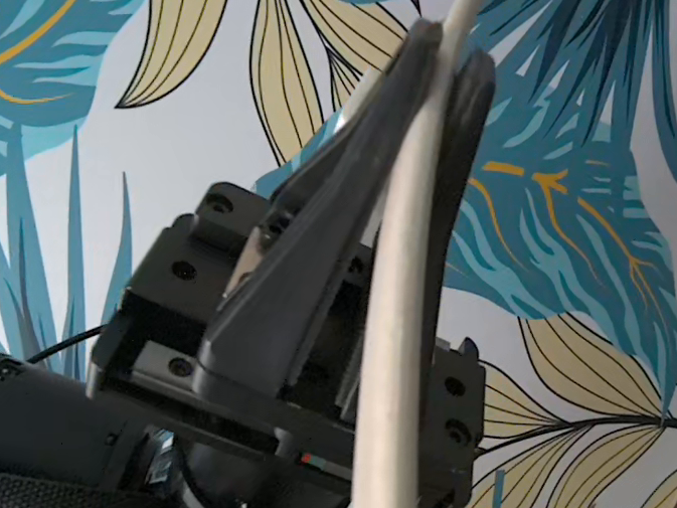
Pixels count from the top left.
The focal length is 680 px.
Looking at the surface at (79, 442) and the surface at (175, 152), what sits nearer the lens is the surface at (79, 442).
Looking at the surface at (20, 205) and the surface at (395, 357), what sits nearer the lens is the surface at (395, 357).
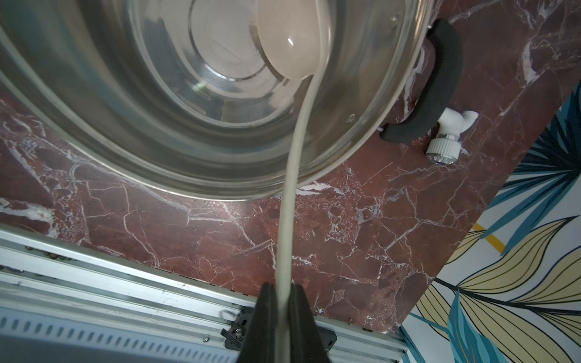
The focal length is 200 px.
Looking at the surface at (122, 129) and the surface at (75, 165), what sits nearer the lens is the surface at (122, 129).
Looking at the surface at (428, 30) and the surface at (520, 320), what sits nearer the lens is the surface at (428, 30).
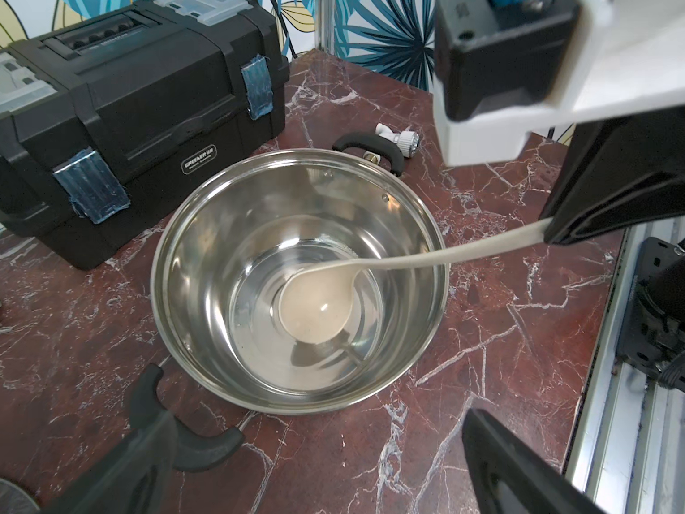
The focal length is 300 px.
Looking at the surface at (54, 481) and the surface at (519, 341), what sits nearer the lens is the surface at (54, 481).
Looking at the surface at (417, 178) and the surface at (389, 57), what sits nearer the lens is the surface at (417, 178).
